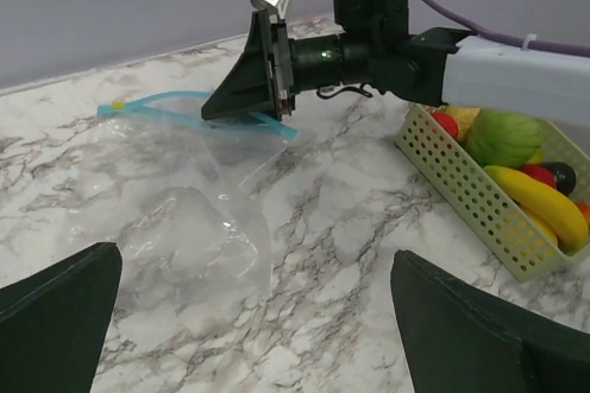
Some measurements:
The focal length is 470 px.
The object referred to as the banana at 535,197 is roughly 12.7 cm long.
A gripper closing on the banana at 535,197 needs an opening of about 3.7 cm.
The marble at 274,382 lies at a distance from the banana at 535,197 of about 39.7 cm.
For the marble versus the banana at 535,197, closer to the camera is the marble.
